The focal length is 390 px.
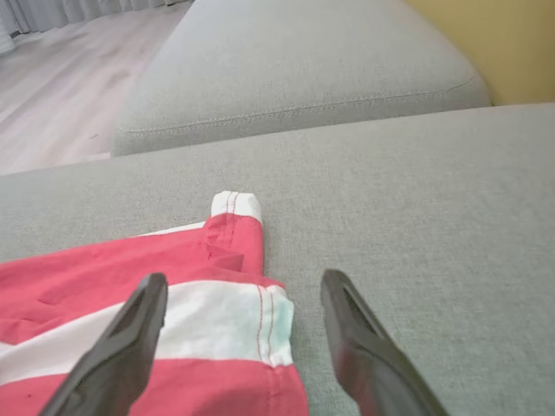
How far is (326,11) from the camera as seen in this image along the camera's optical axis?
792 millimetres

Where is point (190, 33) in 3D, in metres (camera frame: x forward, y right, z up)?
(0.844, -0.185, 0.368)

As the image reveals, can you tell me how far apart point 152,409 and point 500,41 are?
0.64m

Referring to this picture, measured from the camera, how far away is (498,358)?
0.18 metres

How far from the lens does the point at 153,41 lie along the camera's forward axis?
7.876 ft

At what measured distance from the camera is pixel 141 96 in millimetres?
622

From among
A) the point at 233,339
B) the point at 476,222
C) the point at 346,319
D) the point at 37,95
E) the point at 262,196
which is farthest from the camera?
the point at 37,95

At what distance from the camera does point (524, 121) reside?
1.227 ft

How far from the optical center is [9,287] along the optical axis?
0.759ft

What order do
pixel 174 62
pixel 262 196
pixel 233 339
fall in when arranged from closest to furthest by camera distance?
pixel 233 339 → pixel 262 196 → pixel 174 62

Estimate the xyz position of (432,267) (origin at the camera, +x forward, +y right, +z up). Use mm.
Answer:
(229, 89, -35)

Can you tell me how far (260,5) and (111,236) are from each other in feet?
2.63

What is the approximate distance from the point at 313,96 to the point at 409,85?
0.414ft

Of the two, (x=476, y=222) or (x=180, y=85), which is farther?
(x=180, y=85)

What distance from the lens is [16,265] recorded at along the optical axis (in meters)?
0.24

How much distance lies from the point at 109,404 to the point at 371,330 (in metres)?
0.06

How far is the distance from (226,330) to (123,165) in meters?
0.27

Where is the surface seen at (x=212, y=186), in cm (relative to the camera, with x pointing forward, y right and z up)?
(32.2, -5.4, 1.7)

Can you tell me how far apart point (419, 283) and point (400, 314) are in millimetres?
25

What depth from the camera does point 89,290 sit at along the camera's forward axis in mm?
227

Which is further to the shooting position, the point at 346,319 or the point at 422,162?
the point at 422,162

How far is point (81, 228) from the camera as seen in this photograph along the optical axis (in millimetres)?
290

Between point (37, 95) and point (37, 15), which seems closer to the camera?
point (37, 95)
